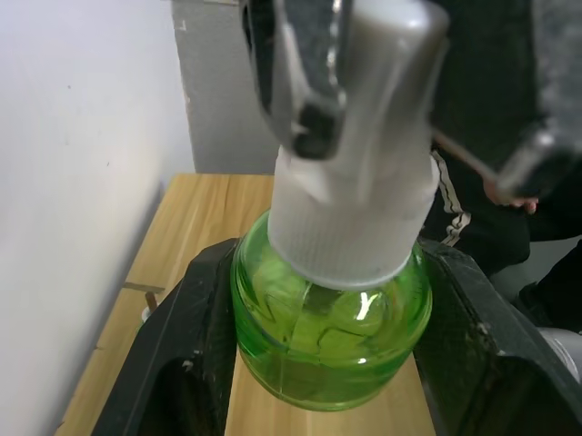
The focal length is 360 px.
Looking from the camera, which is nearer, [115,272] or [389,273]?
[389,273]

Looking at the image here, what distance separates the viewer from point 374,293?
2.50 inches

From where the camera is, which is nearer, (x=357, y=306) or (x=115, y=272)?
(x=357, y=306)

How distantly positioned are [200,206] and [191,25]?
0.347 m

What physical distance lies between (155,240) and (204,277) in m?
0.423

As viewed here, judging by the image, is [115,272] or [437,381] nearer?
[437,381]

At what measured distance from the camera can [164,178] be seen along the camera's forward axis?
0.590 meters

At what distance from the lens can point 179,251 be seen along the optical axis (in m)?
0.449

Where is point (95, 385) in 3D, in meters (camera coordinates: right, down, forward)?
(-0.175, 0.153, 0.323)

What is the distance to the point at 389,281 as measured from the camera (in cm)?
6.4

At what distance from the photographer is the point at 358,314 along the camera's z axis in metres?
0.063

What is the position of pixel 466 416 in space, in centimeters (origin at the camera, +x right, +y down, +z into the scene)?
(3.1, 3.5, 6.2)

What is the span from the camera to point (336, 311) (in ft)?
0.205

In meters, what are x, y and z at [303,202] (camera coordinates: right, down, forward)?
(0.002, -0.002, 0.055)

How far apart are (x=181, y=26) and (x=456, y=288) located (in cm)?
69.4

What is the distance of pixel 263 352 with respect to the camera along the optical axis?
69 mm

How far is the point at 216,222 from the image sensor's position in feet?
1.617

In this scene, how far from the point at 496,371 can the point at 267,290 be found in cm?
4.0

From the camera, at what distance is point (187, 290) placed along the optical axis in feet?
0.221
